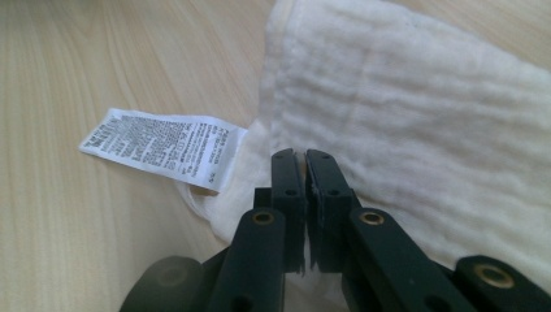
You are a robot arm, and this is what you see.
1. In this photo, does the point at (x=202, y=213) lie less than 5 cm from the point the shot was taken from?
no
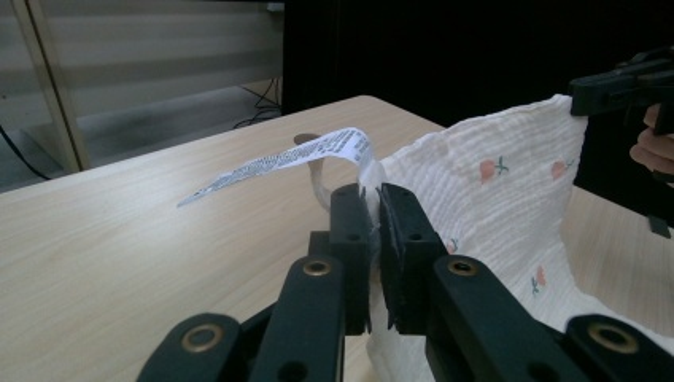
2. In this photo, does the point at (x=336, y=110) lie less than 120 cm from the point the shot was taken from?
yes
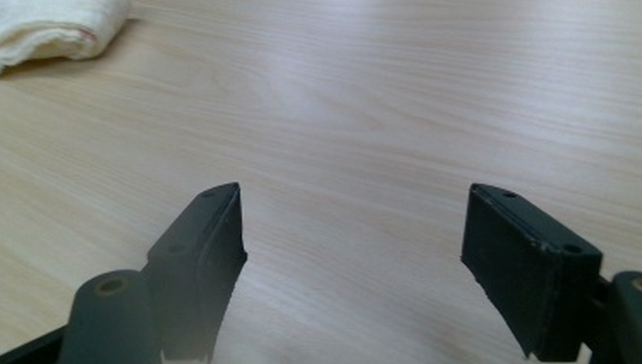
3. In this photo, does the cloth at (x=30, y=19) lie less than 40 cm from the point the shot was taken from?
yes
